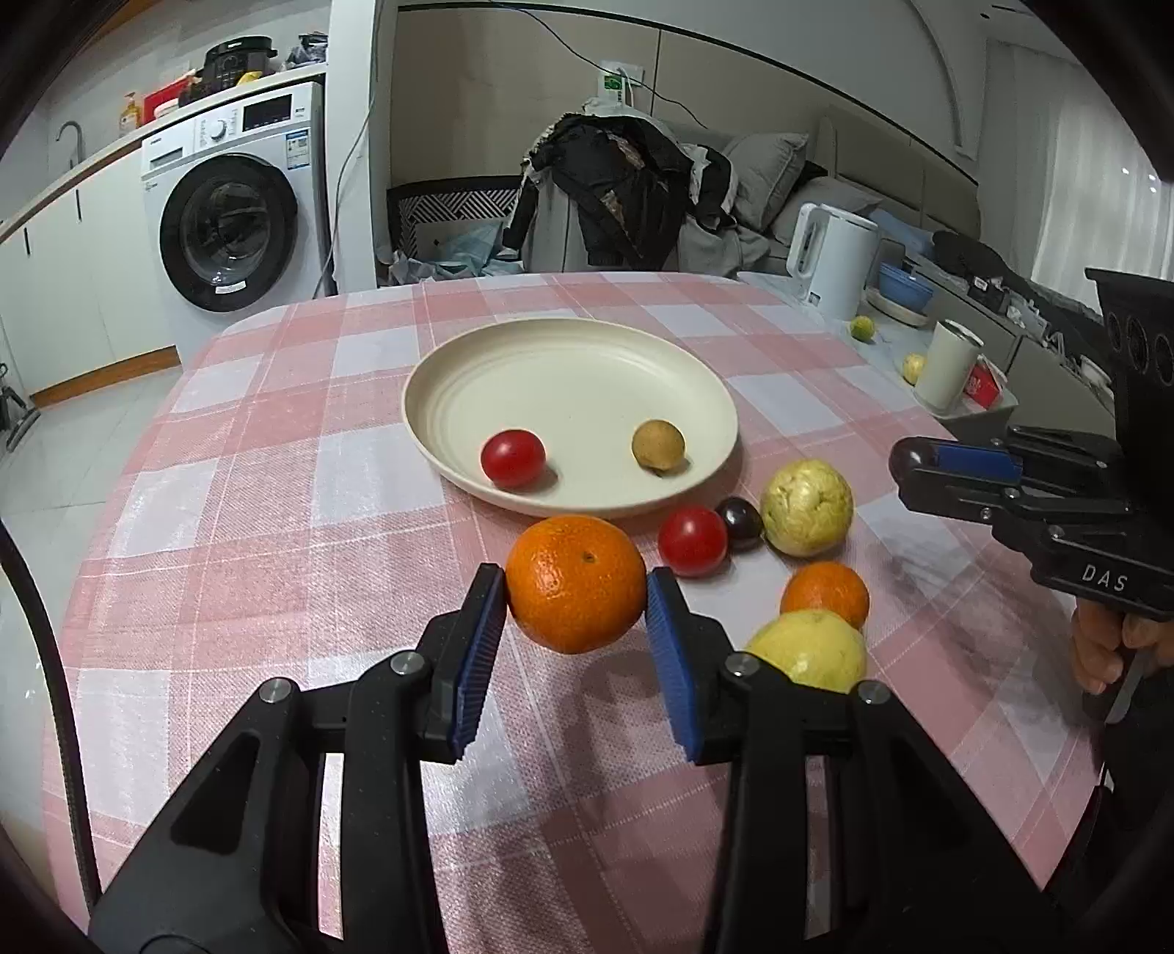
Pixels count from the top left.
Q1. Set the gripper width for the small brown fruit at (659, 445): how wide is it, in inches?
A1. Around 1.4 inches across.

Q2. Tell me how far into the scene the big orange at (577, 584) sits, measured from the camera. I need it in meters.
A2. Maybe 0.121 meters.

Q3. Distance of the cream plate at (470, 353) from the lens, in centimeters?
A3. About 37.1 centimeters.

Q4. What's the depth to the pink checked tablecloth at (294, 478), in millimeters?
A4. About 269 millimeters from the camera.

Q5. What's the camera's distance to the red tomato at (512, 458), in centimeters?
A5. The camera is 25.9 centimeters from the red tomato at (512, 458).

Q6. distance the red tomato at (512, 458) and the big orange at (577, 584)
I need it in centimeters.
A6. About 14.7 centimeters, straight-line.

